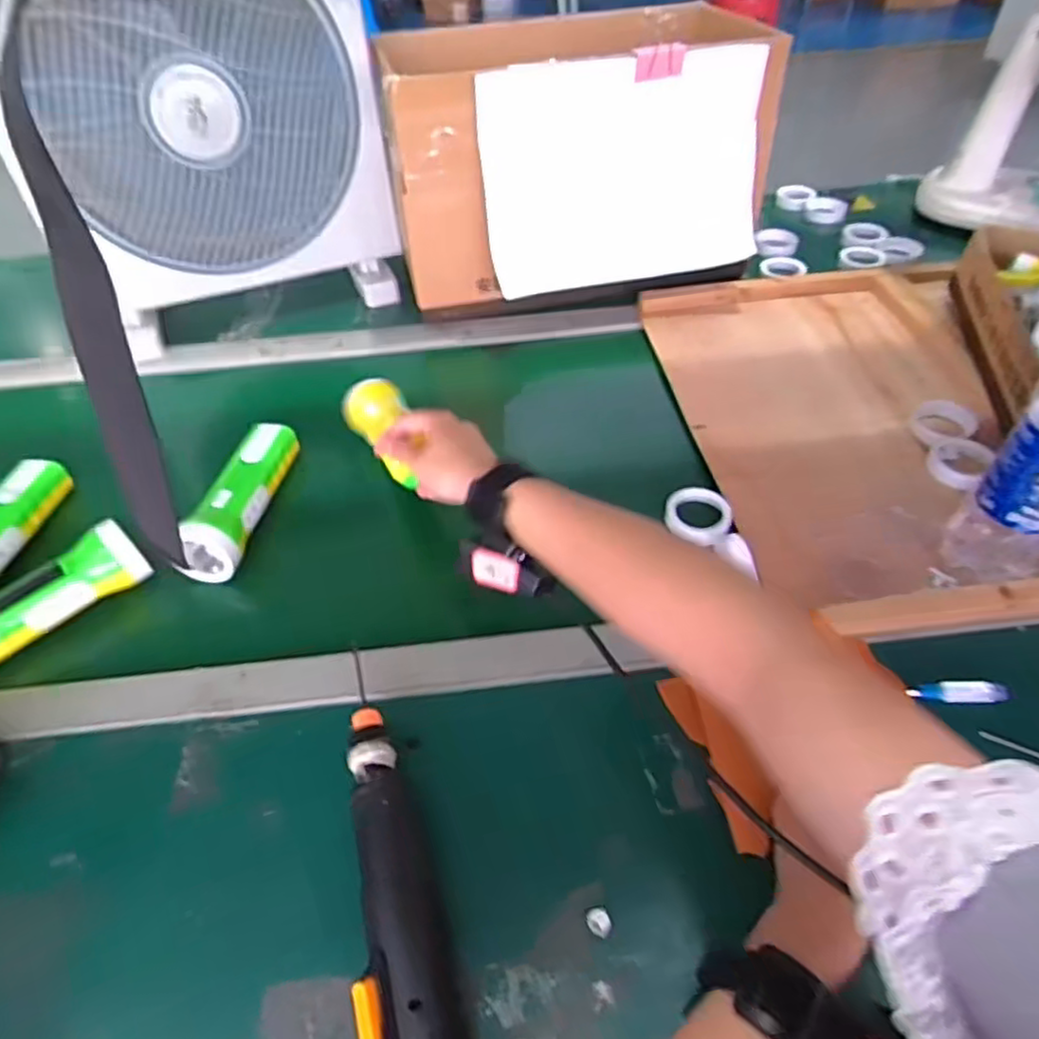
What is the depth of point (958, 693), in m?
0.466
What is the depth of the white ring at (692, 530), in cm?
59.7
